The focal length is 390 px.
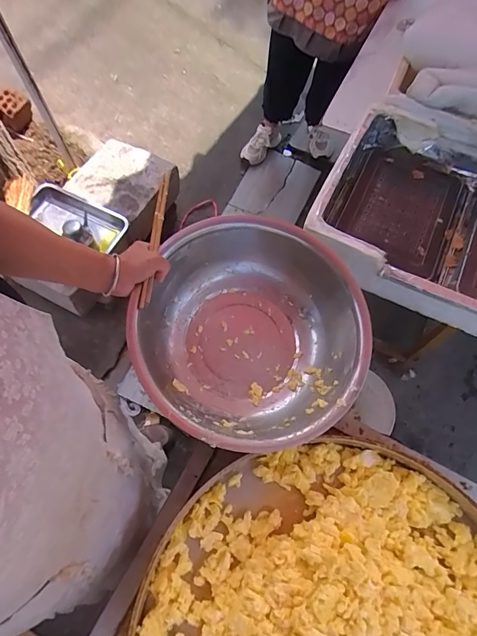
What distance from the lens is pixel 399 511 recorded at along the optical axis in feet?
1.928

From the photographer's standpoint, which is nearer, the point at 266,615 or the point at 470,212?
the point at 266,615

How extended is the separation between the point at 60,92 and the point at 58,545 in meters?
1.789

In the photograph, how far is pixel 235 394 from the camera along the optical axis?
0.711 meters

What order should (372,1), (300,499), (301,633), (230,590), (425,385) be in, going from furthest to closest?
(425,385)
(372,1)
(300,499)
(230,590)
(301,633)

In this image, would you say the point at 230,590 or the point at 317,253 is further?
the point at 317,253

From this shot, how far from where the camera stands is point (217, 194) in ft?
5.613

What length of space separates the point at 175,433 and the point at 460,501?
943mm

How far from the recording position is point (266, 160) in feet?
6.220

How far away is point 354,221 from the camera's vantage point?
86.6 cm

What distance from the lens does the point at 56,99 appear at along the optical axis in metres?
1.618

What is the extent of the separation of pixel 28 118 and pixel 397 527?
175.8 cm

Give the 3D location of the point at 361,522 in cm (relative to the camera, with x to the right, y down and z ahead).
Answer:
(18.1, 30.1, 57.8)

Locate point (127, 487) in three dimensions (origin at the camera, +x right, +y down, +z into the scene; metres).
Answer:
(-0.161, 0.245, 0.568)

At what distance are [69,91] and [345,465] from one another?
5.915 feet

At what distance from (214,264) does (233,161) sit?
1.199 metres

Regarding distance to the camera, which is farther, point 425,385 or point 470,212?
point 425,385

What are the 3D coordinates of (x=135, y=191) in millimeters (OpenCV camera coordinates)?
(-363, -447, 1402)

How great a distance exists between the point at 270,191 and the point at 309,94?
43.7cm

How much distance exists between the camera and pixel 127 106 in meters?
1.709

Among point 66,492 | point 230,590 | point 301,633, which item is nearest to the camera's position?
point 66,492

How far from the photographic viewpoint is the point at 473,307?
2.340ft

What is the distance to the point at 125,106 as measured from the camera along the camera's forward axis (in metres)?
1.709
